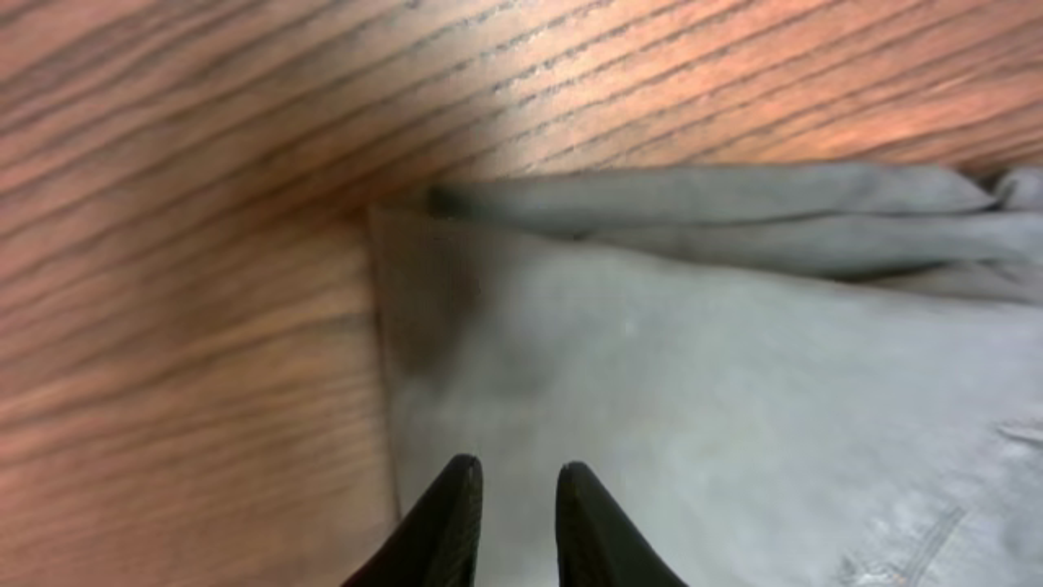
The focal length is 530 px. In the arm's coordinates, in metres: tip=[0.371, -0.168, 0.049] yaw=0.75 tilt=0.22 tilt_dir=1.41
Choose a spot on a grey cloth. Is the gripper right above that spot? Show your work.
Grey cloth: at (743, 333)
Spot straight below the gripper: (486, 355)
Offset right in the image ≈ 0.077 m
Offset up in the image ≈ 0.002 m
Image right, in the arm's axes = (cos(yaw), sin(yaw)) = (cos(0.75), sin(0.75)) = (0.732, 0.682)
Image up, in the arm's axes = (-sin(yaw), cos(yaw)) = (-0.682, 0.732)
Move = offset right × image right + offset up × image up = 0.077 × (0.732, 0.682) + 0.002 × (-0.682, 0.732) = (0.055, 0.054) m
Target = tip + move = (0.371, -0.168) + (0.055, 0.054) = (0.426, -0.114) m
Distance to move = √(0.055² + 0.054²) = 0.077 m
Lined up (within 0.02 m)? 0.077 ≥ 0.02, so no
